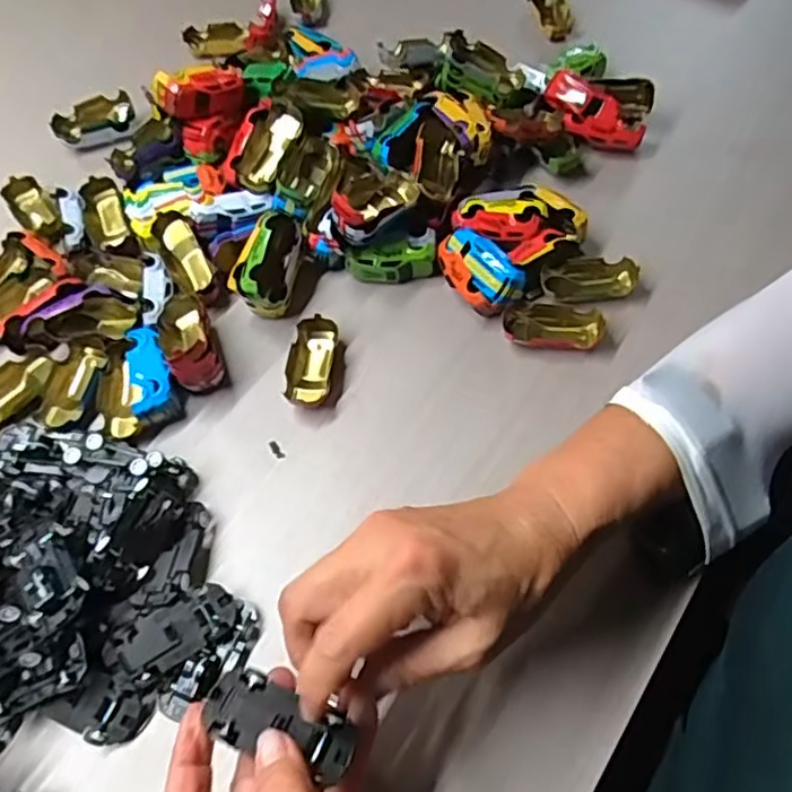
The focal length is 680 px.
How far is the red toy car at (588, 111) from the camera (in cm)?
51.9
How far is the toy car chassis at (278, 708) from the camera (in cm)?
29.2
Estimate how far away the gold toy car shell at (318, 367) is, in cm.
44.7
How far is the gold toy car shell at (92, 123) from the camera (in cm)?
56.3
